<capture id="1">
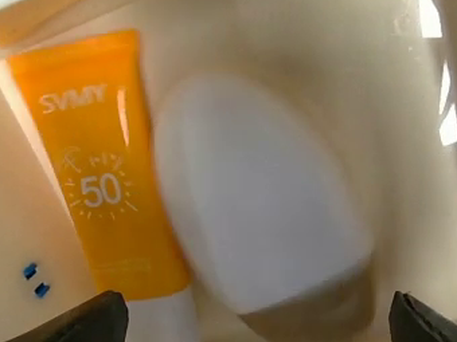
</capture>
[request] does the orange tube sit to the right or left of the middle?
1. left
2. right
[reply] 1. left
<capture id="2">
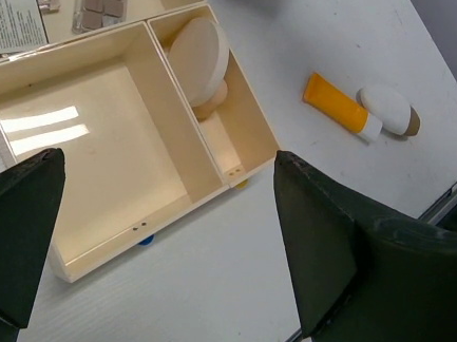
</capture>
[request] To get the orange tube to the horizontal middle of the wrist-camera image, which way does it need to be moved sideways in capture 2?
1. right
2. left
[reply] 2. left
